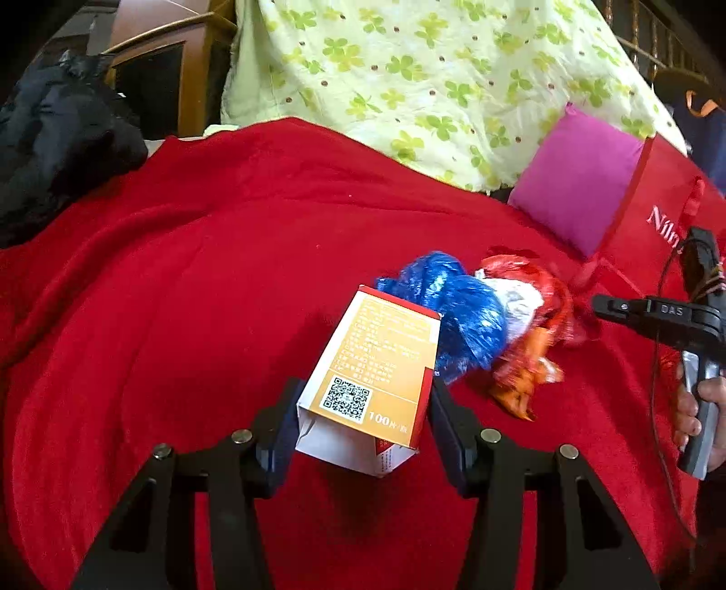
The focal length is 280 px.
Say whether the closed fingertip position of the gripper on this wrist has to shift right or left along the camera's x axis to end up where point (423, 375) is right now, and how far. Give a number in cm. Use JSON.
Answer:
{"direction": "right", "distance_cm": 2.6}

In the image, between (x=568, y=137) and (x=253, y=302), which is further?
(x=568, y=137)

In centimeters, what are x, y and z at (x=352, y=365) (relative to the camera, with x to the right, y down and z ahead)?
(-0.4, 2.2, 11.0)

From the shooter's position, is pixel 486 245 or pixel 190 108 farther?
pixel 190 108

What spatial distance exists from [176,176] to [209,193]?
7.3 cm

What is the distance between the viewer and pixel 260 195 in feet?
1.18

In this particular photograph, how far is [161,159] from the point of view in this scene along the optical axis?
35.1 cm

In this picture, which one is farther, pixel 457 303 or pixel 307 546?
pixel 457 303

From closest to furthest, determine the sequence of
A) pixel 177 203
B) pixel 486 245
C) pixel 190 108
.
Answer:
pixel 177 203 → pixel 486 245 → pixel 190 108

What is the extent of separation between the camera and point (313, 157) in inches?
16.78

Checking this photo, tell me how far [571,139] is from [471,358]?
66.9 cm

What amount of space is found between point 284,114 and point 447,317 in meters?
0.83

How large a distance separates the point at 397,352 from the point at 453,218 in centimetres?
35.7

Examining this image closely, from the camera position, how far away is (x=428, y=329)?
13.3 centimetres

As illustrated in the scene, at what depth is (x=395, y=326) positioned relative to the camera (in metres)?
0.13

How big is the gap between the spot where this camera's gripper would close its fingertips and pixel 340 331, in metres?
0.03

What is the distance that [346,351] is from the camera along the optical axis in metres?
0.11

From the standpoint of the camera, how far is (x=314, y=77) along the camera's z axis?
52.7 centimetres

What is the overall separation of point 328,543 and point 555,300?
24.4 centimetres

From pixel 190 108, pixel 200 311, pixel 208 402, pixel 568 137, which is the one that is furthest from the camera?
pixel 190 108

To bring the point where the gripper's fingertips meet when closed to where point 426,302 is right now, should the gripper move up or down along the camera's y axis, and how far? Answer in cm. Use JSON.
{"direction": "up", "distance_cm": 4.1}

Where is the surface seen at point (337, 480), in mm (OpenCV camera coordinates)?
(-13, 88, 125)

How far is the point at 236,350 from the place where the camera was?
17.3cm

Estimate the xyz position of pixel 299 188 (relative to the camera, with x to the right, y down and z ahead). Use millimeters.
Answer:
(-95, -187, 387)

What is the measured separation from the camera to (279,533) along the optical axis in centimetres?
9.8

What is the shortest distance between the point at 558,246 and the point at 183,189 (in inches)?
26.48

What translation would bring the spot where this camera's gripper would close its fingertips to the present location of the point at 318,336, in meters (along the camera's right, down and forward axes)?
(-0.031, -0.017, 0.066)
